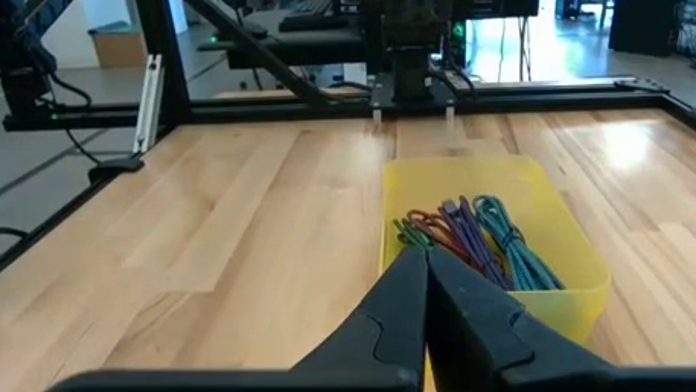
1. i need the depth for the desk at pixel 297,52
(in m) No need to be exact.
around 1.04 metres
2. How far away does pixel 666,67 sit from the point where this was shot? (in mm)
around 4128 millimetres
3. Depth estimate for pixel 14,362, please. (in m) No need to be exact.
around 0.34 metres
